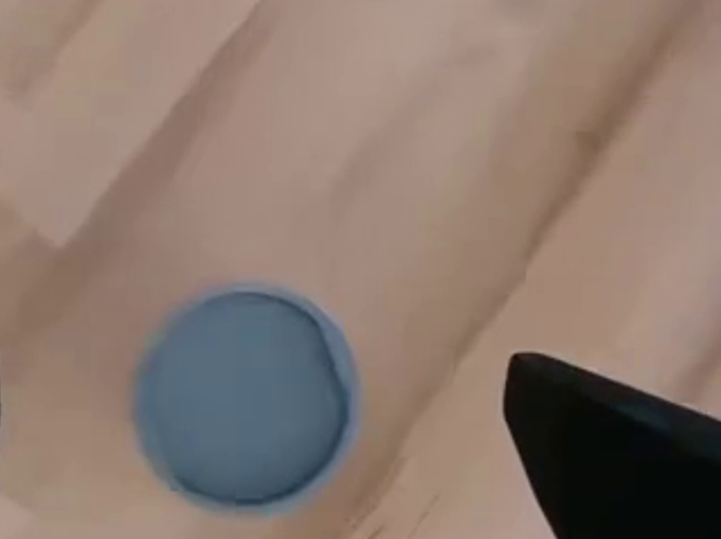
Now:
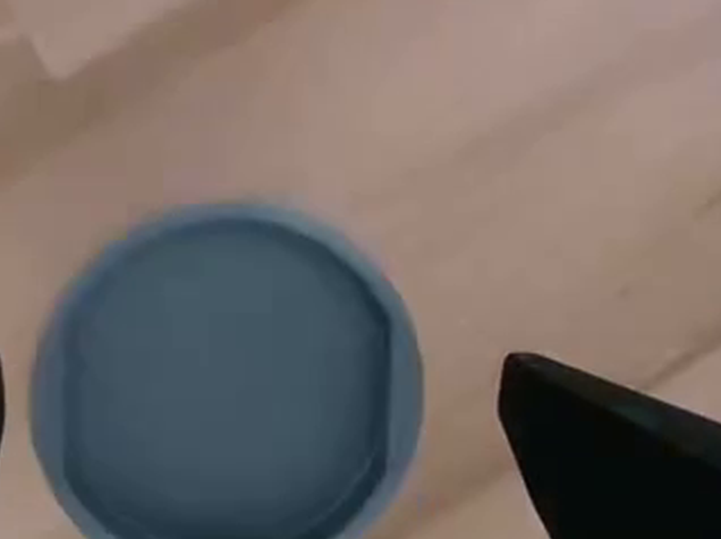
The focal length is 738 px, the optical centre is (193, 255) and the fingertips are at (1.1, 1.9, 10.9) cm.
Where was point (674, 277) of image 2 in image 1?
[487, 223]
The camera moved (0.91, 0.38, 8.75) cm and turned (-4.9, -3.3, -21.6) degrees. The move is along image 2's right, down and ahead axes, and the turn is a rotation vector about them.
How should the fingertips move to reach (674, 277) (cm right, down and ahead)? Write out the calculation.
Same point in image 1: (487, 223)
Lens distortion: small
Without the rotation = (487, 223) rotated by (4.9, 3.3, 21.6) degrees = (540, 281)
Shift in x = 540 − 674 = -134 px
Pixels from centre = 540 − 193 = 347 px
Depth = (focal length × move right − pixels from centre × move ahead) ÷ shift = (738 × 0.91 − 347 × 8.75) ÷ (-134) = (671.58 − 3036.25) ÷ (-134) = -2364.67 ÷ (-134) = 17.6 cm
Right of the camera ≈ 11.6 cm
Down from the camera ≈ 0.5 cm
Offset = (right, down, depth) − fingertips = (11.6, 0.5, 17.6) − (1.1, 1.9, 10.9) = (10.5, -1.4, 6.7) cm
Between the fingers? no
